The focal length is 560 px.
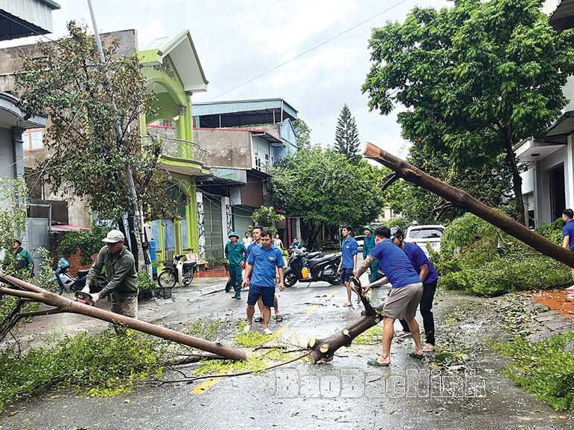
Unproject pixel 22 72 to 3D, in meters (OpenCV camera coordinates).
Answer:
(-6.37, -3.44, 13.34)

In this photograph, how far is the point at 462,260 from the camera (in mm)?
14302

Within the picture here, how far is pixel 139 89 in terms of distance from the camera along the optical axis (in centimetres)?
1409

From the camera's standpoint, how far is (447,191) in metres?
6.37

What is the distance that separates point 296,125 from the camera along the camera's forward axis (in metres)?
46.8

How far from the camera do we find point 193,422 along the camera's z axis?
190 inches

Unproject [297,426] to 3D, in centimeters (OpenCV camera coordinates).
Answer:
(9, 175, 464)

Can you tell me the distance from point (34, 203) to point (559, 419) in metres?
17.3

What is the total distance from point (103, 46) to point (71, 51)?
0.97m

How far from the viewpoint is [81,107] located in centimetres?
1325

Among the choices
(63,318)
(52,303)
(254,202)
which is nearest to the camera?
(52,303)

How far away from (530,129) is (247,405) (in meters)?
13.1

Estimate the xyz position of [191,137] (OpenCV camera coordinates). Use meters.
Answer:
(-4.23, -3.43, 24.67)

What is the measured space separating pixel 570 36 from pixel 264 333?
39.6 ft

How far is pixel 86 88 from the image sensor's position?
1323 centimetres

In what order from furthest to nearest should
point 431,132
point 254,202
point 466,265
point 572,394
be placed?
point 254,202 → point 431,132 → point 466,265 → point 572,394

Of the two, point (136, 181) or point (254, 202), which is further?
point (254, 202)

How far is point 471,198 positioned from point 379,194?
3566 centimetres

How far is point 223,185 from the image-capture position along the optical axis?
29.5 m

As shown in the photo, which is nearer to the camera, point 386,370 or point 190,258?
point 386,370

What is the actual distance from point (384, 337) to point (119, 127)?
31.0ft

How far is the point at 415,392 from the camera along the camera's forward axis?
543cm

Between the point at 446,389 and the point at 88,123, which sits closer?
the point at 446,389
